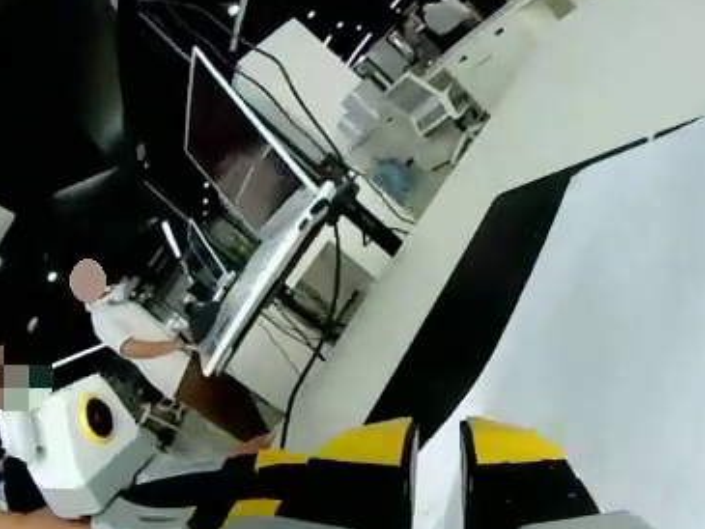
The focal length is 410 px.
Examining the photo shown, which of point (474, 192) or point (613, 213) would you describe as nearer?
point (613, 213)

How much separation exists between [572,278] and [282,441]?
367 mm

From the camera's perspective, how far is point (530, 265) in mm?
274

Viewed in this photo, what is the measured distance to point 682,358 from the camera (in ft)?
0.40

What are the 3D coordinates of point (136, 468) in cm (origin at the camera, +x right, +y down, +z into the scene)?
(-14.0, 12.4, 20.5)

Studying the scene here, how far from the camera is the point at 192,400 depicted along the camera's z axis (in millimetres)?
2074

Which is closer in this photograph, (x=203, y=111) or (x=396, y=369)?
(x=396, y=369)

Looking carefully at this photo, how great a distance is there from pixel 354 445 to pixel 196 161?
73.4cm

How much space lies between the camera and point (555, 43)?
0.67m

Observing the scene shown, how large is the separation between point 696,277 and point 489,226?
244 millimetres

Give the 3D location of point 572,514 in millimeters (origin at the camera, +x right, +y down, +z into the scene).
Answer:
(40, 51, 61)

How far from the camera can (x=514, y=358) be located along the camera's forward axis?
0.22 meters

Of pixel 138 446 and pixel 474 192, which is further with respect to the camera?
pixel 474 192

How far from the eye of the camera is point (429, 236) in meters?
0.50

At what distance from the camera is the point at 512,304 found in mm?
262

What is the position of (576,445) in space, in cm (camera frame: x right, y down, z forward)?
(9.3, 8.0, 14.4)

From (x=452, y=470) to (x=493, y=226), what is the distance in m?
0.24

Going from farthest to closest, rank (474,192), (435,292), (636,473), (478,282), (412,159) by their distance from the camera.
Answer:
(412,159) → (474,192) → (435,292) → (478,282) → (636,473)

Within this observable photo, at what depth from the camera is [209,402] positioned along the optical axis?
2.09m

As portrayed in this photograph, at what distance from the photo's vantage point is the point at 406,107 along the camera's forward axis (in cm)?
314.0

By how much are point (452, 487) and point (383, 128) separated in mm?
3635

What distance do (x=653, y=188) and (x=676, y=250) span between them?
6.5 centimetres

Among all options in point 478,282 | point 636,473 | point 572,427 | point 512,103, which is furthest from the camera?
point 512,103
